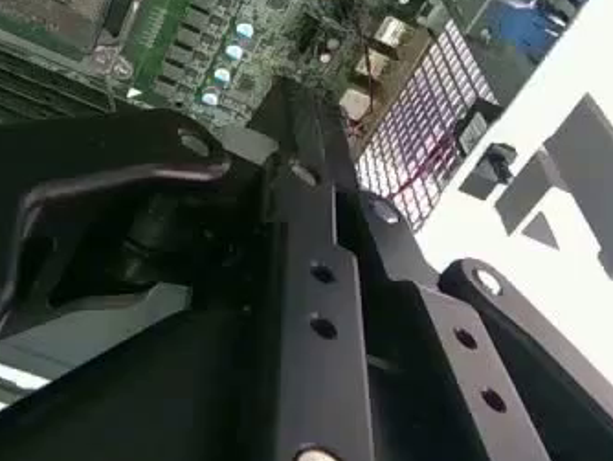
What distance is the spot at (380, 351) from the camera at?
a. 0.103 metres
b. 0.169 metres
a. 0.103 metres

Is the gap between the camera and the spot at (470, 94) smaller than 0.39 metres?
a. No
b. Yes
b. Yes

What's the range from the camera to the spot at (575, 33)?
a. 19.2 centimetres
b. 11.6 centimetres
a. 19.2 centimetres

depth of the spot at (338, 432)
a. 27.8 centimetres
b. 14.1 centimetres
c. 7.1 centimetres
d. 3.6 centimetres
c. 7.1 centimetres

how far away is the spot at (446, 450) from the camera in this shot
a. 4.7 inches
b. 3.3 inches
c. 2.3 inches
b. 3.3 inches

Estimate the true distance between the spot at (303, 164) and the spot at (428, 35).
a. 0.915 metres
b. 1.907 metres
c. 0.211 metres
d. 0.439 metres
c. 0.211 metres

